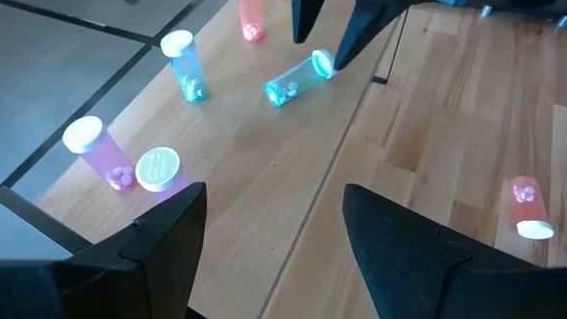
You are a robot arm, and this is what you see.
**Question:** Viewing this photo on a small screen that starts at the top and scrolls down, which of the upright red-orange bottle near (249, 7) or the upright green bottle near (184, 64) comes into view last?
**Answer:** the upright green bottle

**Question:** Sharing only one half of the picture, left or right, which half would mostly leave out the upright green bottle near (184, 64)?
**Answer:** right

